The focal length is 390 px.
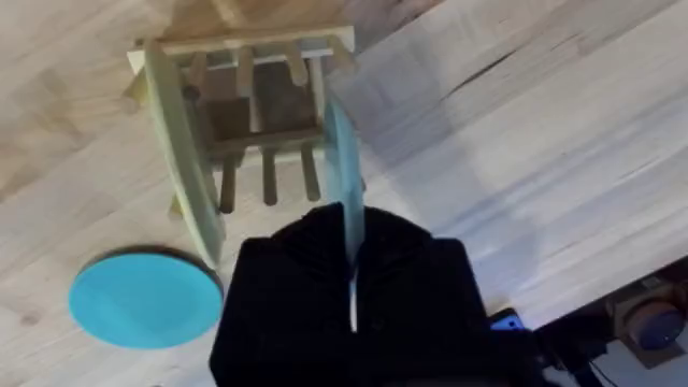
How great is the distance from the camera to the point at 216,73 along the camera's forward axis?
0.787 feet

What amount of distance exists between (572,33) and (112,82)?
0.301 metres

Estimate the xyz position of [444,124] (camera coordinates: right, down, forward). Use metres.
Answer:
(0.071, -0.047, 0.292)

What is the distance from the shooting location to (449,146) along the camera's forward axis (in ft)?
0.996

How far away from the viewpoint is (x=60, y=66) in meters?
0.223

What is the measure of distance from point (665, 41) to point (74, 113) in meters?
0.408

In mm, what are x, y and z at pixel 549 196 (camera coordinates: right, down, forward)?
(181, 8, 354)

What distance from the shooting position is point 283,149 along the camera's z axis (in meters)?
0.255

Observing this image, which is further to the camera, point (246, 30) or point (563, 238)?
point (563, 238)

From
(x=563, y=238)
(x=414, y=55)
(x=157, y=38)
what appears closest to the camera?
(x=157, y=38)

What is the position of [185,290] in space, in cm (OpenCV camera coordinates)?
(-13.6, 8.6, 32.7)

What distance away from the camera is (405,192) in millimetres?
321

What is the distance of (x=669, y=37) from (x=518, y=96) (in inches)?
4.60

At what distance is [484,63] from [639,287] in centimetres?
227.1

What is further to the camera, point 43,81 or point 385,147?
point 385,147

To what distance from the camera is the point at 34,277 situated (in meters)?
0.299

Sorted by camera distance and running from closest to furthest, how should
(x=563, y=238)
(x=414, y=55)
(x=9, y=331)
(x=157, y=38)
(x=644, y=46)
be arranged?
(x=157, y=38) < (x=414, y=55) < (x=644, y=46) < (x=9, y=331) < (x=563, y=238)

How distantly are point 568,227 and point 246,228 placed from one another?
302mm

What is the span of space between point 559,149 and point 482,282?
0.155 meters

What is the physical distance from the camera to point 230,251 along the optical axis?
0.319 meters

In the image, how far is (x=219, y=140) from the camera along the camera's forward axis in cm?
26.2

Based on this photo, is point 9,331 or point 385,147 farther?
point 9,331

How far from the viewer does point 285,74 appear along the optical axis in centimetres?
24.9
